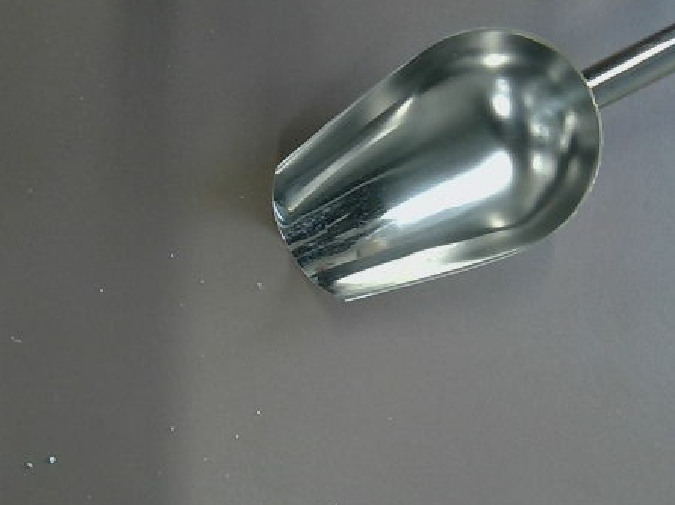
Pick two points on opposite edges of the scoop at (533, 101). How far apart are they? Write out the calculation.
True size ≈ 8.2 cm
Edge pixels: (481, 29), (592, 184)
Size in the image = √((592 − 481)² + (184 − 29)²) = 191 px
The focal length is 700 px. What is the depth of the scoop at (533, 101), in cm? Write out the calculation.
Distance = focal length × true size ÷ size in the image = 700 × 8.2 ÷ 191 = 30.1 cm
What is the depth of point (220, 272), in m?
0.337
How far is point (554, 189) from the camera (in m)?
0.311
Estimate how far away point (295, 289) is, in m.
0.340
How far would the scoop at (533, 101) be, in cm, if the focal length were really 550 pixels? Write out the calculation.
Distance = focal length × true size ÷ size in the image = 550 × 8.2 ÷ 191 = 23.6 cm
